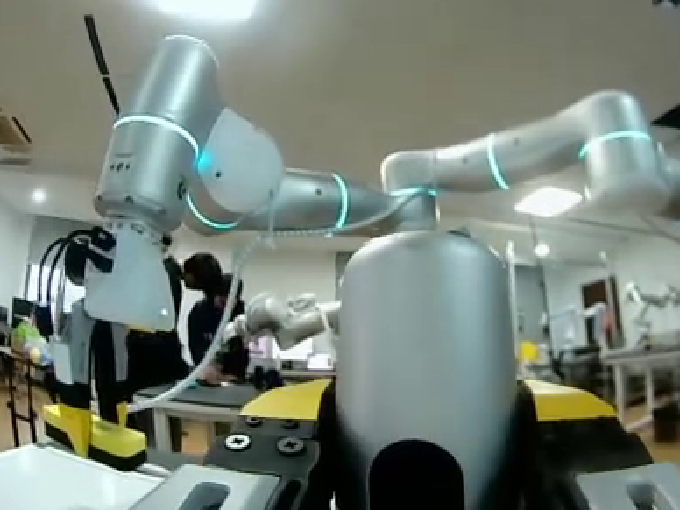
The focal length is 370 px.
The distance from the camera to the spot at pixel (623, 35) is 145.6 cm.
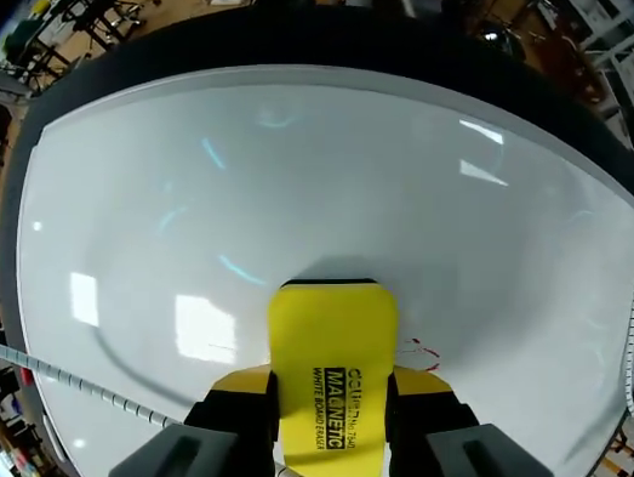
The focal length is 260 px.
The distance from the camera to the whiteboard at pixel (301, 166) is 12.0 cm.
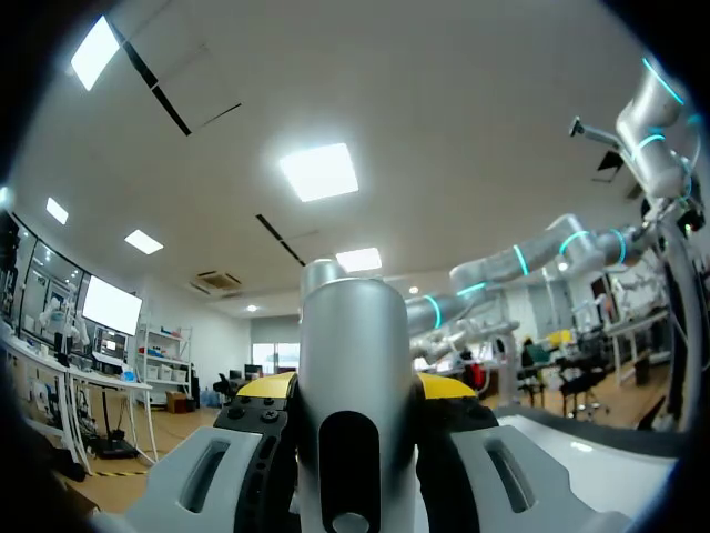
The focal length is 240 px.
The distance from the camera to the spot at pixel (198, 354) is 399.1 cm.
